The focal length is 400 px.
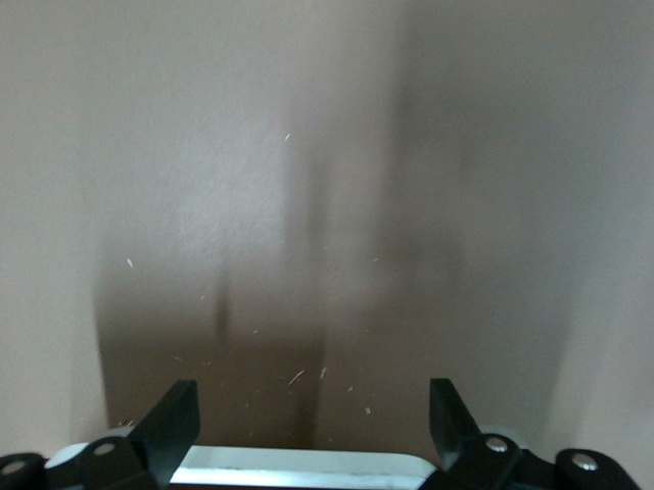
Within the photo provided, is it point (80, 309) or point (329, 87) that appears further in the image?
point (80, 309)

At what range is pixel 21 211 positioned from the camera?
0.272 metres

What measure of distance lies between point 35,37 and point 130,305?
0.183 meters

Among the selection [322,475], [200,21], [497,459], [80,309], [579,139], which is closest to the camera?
[497,459]

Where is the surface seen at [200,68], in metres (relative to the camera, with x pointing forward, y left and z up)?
(0.250, 0.082, 0.115)

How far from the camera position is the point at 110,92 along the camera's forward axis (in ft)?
0.829

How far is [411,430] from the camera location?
0.322 meters

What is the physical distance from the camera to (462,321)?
0.976ft

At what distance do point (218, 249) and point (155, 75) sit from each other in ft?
0.393

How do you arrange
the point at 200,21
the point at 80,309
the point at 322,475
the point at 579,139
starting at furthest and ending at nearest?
the point at 80,309 > the point at 579,139 > the point at 200,21 > the point at 322,475

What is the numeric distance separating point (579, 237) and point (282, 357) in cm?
23.5

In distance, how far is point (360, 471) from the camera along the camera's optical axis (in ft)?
0.614

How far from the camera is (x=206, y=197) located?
0.271 meters

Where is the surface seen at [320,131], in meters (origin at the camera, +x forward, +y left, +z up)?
(0.261, 0.006, 0.078)

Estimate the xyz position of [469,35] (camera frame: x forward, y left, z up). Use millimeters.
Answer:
(247, -88, 135)

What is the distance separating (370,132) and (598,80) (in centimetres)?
15.1

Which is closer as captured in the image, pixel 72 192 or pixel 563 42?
pixel 563 42

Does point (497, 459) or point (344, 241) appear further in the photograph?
point (344, 241)

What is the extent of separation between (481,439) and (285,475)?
110mm

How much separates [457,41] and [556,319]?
0.694ft

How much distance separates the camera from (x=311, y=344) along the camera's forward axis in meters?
0.301

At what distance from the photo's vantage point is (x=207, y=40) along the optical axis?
0.806ft

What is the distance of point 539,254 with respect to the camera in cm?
28.5
